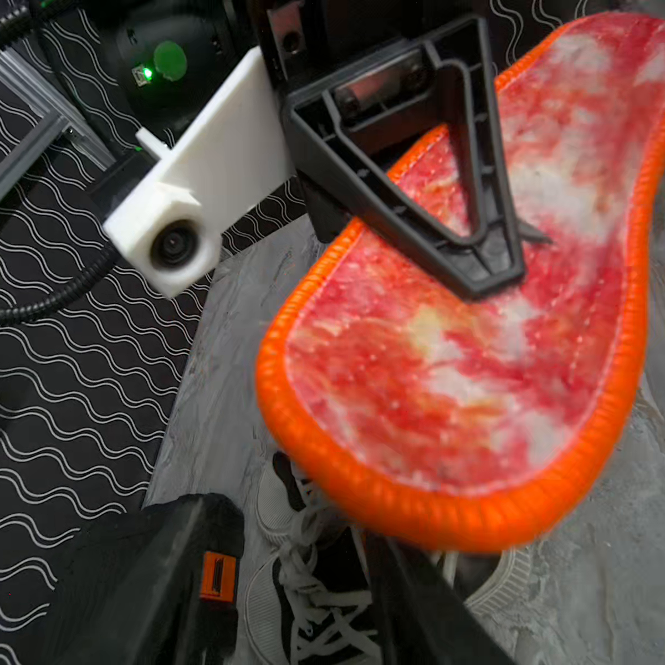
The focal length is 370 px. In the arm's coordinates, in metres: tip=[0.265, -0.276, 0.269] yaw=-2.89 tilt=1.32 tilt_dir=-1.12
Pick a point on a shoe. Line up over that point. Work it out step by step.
Shoe: pixel (307, 617)
Going straight down, the gripper lands at: (539, 632)
Error right in the picture ≈ -0.146 m
Error up in the picture ≈ 0.015 m
Picture right, in the arm's axes = (cos(yaw), sin(yaw)) = (cos(-2.89), sin(-2.89)) = (-0.969, -0.249)
Picture up, in the arm's axes = (-sin(yaw), cos(yaw)) = (0.249, -0.969)
Move = error right × picture right + error up × picture up = -0.146 × (-0.969, -0.249) + 0.015 × (0.249, -0.969) = (0.145, 0.022) m
Target = tip + move = (0.265, -0.276) + (0.145, 0.022) = (0.410, -0.254) m
Distance to move = √(0.145² + 0.022²) = 0.147 m
Lined up already (within 0.02 m)? 0.147 ≥ 0.02, so no
